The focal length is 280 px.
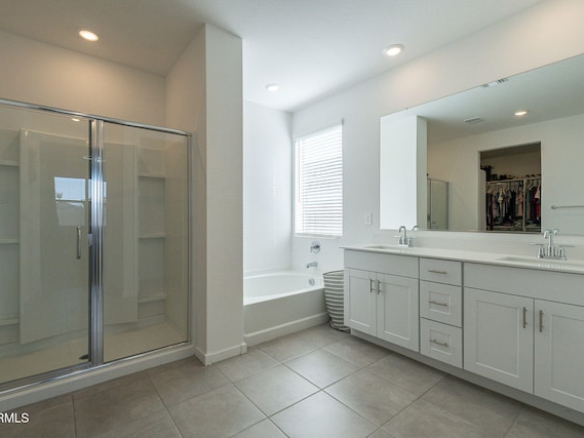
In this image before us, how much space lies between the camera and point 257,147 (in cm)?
364

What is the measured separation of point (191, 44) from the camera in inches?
93.7

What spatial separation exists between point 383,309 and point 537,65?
81.7 inches

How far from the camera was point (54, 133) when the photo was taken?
2.08 metres

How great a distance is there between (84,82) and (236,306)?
8.13 ft

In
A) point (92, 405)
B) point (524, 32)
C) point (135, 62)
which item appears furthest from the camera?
point (135, 62)

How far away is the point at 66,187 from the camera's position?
83.3 inches

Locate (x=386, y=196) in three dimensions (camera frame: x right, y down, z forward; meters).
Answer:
(0.95, -0.23, 2.90)

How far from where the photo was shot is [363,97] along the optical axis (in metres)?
3.06

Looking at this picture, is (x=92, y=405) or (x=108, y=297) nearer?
(x=92, y=405)

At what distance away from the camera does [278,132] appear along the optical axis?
3.83 meters

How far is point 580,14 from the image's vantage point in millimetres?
1828

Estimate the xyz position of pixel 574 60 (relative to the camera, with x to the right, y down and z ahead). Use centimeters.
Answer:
(181, -102, 187)

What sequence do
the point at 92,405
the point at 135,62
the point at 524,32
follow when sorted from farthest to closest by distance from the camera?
the point at 135,62 → the point at 524,32 → the point at 92,405

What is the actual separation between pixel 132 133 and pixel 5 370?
1892 mm

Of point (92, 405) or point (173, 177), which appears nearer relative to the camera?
point (92, 405)

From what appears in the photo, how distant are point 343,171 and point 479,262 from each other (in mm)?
1794

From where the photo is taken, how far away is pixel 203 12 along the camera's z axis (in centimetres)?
201

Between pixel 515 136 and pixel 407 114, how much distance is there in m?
0.88

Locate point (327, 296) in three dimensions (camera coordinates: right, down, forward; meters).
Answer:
(0.37, 0.81, 2.96)

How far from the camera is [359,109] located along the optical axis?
310cm

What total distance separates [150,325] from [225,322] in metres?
0.84
